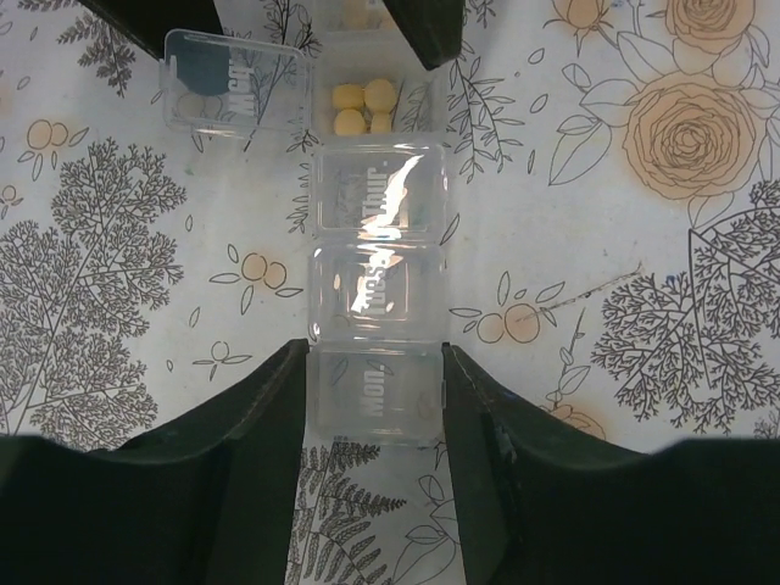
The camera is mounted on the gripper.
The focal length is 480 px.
From this photo, how wide is the lid near (228,85)?
Answer: About 3.3 centimeters.
